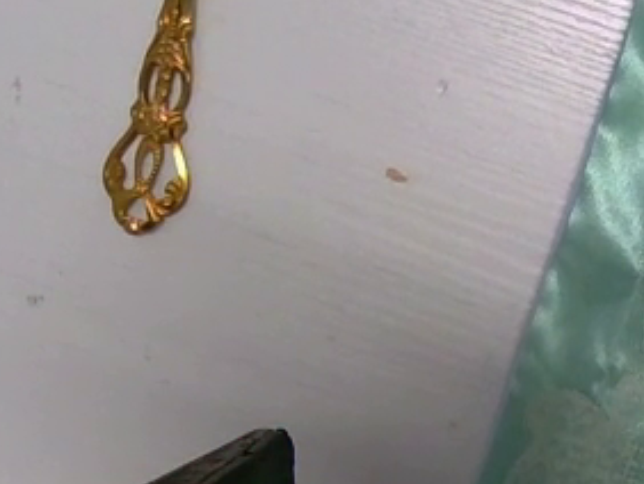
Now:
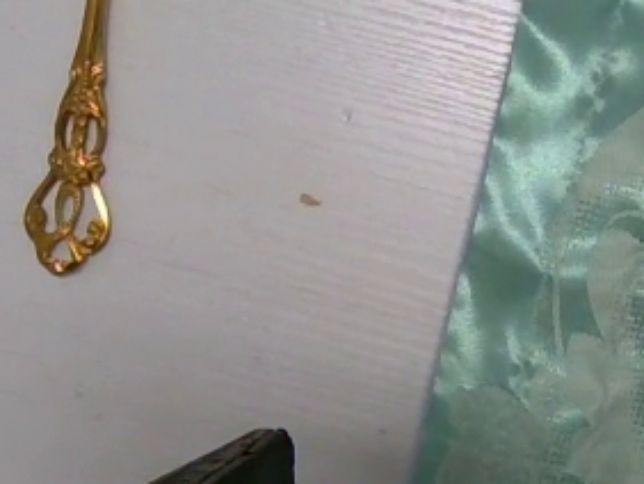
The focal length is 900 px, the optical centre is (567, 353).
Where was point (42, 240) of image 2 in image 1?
[119, 197]
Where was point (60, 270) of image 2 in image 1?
[136, 229]
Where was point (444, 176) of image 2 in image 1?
[541, 161]
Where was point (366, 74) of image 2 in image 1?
[467, 43]
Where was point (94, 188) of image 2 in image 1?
[175, 146]
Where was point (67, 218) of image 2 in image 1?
[146, 175]
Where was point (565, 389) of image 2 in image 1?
out of view
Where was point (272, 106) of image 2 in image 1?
[365, 71]
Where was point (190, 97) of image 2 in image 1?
[279, 55]
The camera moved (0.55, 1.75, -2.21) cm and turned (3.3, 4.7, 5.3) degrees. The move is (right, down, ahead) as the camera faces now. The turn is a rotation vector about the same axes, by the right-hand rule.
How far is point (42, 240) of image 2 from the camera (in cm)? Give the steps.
Match in image 1: (119, 197)
Lens distortion: too large to triangulate
Estimated depth ≈ 28.2 cm
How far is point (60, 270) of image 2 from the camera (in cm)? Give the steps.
Match in image 1: (136, 229)
Lens distortion: small
Corrected for the turn = (136, 229) rotated by (-3.3, -4.7, -5.3) degrees = (36, 322)
Parallax in y = 322 − 270 = 52 px
Pixels from centre = 322 − 353 = -31 px
Depth = (focal length × move down − pixels from centre × move ahead) ÷ parallax = (900 × 1.75 − (-31) × (-2.21)) ÷ 52 = (1575 − 68.51) ÷ 52 = 1506.49 ÷ 52 = 29.0 cm
